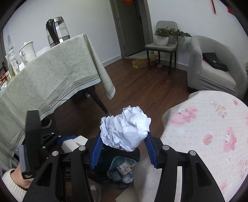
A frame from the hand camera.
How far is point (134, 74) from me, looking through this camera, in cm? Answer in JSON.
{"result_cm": 141.8}
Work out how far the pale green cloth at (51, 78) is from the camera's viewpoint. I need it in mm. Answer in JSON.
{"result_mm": 337}
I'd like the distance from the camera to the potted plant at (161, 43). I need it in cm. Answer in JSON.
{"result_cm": 100.5}
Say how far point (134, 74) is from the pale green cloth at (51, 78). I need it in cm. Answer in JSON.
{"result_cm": 124.5}
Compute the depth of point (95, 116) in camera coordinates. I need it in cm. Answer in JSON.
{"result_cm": 93.0}
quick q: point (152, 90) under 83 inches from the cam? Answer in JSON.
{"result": true}
